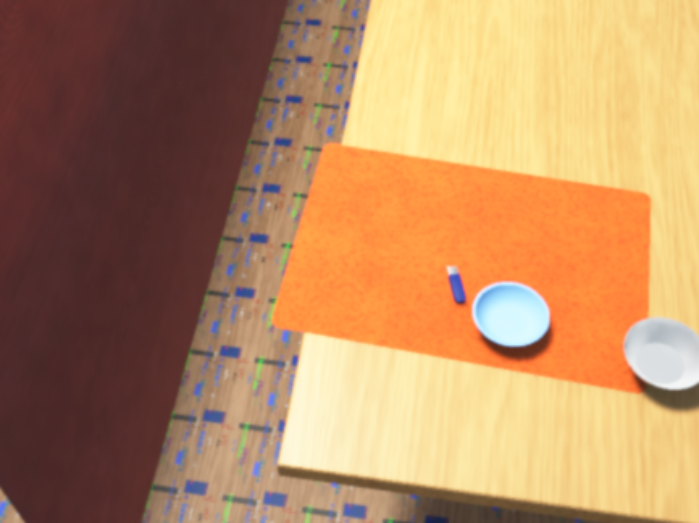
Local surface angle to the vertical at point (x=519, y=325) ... 89 deg
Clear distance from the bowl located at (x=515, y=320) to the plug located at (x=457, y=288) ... 1.7 cm
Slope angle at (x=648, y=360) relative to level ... 0 deg
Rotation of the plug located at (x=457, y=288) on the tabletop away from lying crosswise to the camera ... 81 deg
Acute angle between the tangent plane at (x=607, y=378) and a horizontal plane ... 0 deg
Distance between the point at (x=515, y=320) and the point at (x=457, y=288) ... 7.9 cm
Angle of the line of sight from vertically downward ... 37 deg
